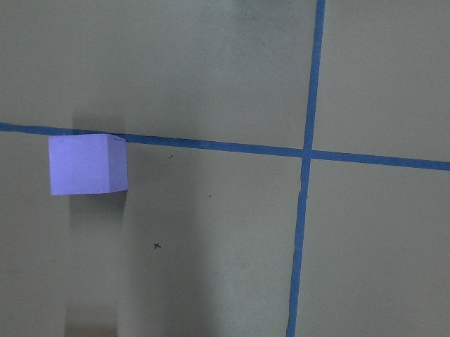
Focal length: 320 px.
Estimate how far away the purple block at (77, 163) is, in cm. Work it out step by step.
Actual size ≈ 7.8 cm
Endpoints: (50, 165), (126, 162)
Size in pixels = √((126 − 50)² + (165 − 162)²) = 76 px
Distance = focal length × actual size ÷ size in pixels = 320 × 7.8 ÷ 76 = 32.8 cm
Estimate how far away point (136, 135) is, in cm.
38.7
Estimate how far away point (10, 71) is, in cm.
38.7
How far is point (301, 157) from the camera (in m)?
0.386
